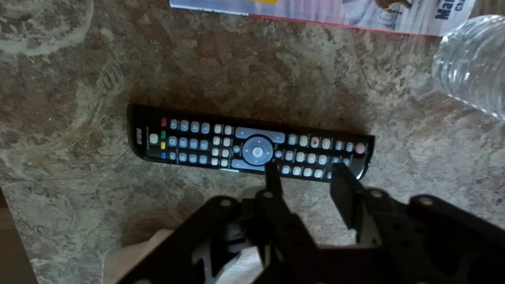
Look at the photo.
### What's the grasp width for the black remote control? A rough figure will do. Write numbers in words.
Four centimetres.

### Need the black remote control's length. A rough figure will do. Write numbers in words.
Twenty centimetres.

### Say the depth of the black remote control. A rough figure will do. Write numbers in words.
Twenty-three centimetres.

### For this image, determine the depth of the stone-patterned table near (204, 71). A rough figure will do. Write numbers in words.
Twenty-four centimetres.

